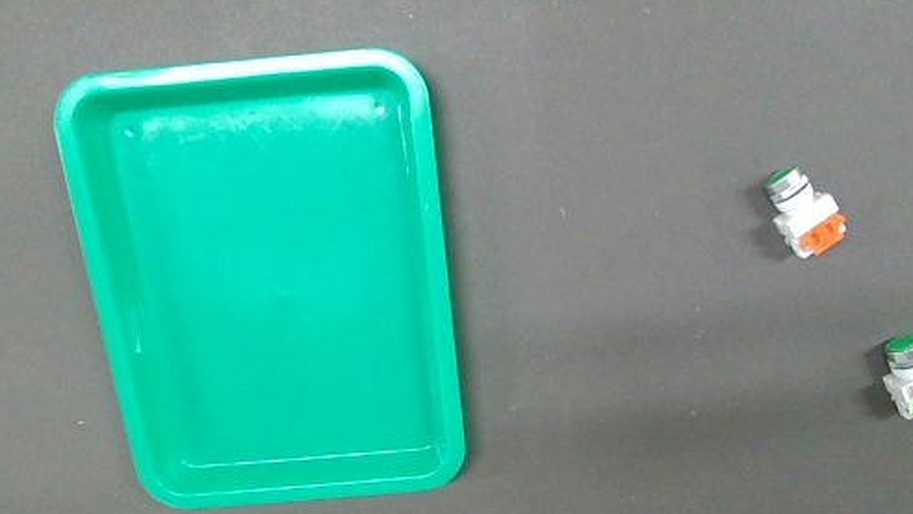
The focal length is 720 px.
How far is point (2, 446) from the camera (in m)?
0.60
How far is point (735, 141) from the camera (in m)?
0.54
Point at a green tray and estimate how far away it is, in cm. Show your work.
Position in the image: (257, 197)
Edge pixels: (238, 62), (281, 502)
Size in the image = sqrt((281 - 238)^2 + (502 - 62)^2) = 442 px
Physical size: about 33.7 cm
Distance from the camera = focal length * physical size / size in the image = 720 * 33.7 / 442 = 54.9 cm
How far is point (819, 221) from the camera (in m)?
0.52
